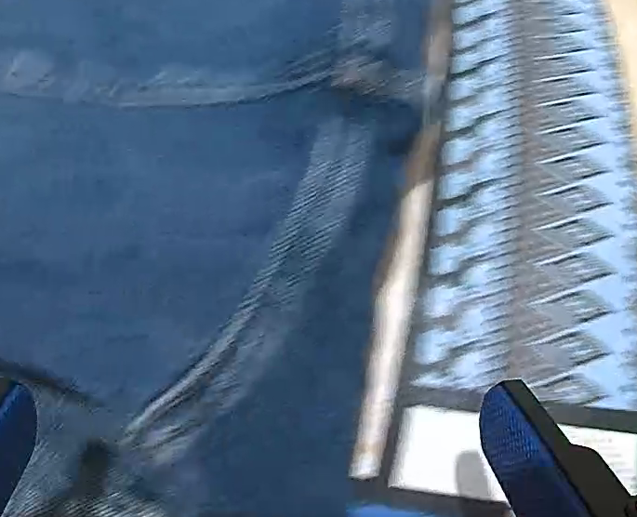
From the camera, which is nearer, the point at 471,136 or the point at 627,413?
the point at 627,413

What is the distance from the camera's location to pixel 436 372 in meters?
0.173

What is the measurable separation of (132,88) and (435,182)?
0.401 feet

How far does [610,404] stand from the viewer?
0.542 ft

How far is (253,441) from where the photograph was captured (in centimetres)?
14.4

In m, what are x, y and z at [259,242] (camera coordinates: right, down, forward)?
(-0.018, -0.005, 0.180)

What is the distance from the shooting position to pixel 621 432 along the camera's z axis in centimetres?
16.1

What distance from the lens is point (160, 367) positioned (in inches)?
6.07

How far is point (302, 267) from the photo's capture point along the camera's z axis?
0.179 meters

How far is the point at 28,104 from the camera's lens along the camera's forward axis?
7.91 inches

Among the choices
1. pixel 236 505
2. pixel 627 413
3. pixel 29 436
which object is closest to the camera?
pixel 29 436

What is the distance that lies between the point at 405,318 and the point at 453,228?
4.0cm

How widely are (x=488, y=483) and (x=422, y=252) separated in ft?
0.261

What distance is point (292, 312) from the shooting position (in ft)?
0.559

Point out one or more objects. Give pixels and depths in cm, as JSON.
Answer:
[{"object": "quilt", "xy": [534, 139], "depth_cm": 21.3}]

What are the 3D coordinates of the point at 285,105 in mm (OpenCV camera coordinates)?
(-12, -58, 211)

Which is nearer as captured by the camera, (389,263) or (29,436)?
(29,436)

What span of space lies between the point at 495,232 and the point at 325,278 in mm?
65
